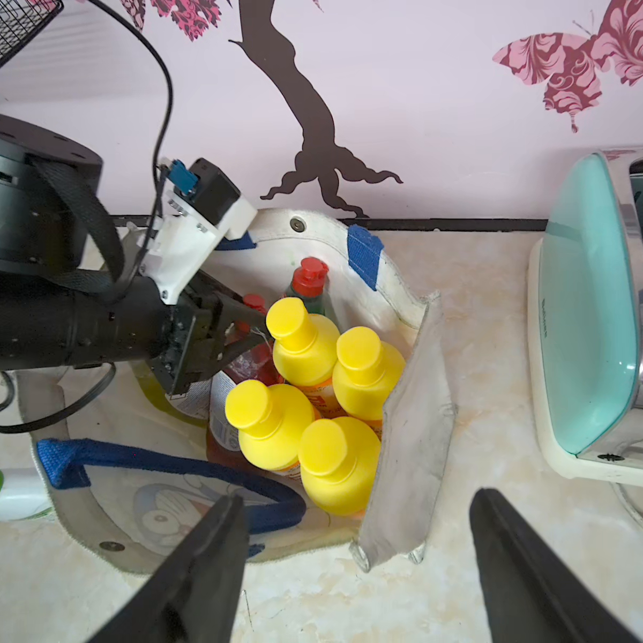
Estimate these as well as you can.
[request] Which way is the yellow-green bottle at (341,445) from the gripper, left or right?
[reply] Left.
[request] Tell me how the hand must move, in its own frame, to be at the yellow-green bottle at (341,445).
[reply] Left 0.010 m, down 0.059 m, forward 0.079 m.
